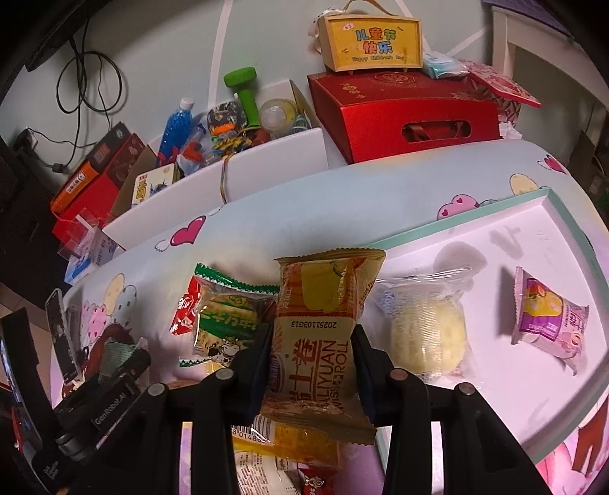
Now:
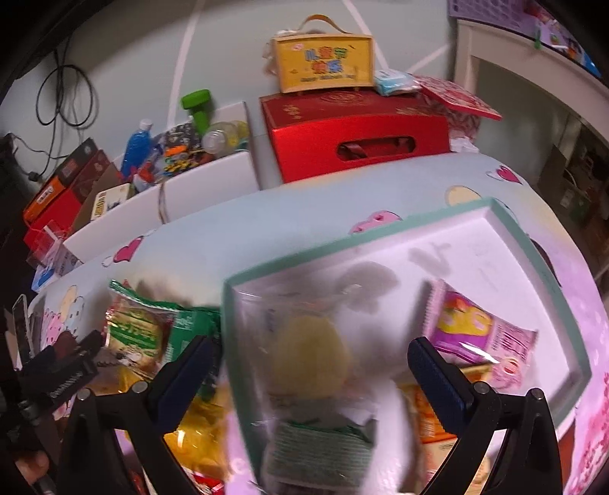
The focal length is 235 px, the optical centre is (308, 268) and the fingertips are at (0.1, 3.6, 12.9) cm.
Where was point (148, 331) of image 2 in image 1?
[249, 320]
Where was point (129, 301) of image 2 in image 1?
[221, 287]
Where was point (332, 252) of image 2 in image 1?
[432, 232]
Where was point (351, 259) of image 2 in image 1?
[446, 239]
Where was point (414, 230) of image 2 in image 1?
[493, 215]
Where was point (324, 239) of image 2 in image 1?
[416, 220]
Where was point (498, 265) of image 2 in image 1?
[556, 249]
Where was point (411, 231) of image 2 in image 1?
[490, 215]
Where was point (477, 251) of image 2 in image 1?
[540, 236]
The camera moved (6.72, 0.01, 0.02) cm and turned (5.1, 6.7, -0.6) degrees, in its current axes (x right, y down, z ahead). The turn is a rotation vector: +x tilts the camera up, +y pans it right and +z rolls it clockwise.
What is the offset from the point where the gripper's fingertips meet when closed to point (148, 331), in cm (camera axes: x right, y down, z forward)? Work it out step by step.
Same point in image 1: (249, 320)
Lens distortion: too large to triangulate
Depth by eye ≈ 15.3 cm
Right of the camera ≈ -13.0 cm
Down from the camera ≈ 5.1 cm
Offset = (right, down, depth) − fingertips = (-13.0, 5.1, 15.3) − (0.1, 3.6, 12.9) = (-13.1, 1.5, 2.4) cm
Would closing now pinch that exact spot? no
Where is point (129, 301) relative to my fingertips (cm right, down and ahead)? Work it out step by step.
Same point in image 1: (221, 287)
Lens distortion: too large to triangulate
Depth by eye ≈ 14.8 cm
Right of the camera ≈ -14.5 cm
Down from the camera ≈ 2.6 cm
Offset = (right, down, depth) − fingertips = (-14.5, 2.6, 14.8) − (0.1, 3.6, 12.9) = (-14.6, -1.0, 1.9) cm
Would closing now pinch that exact spot? no
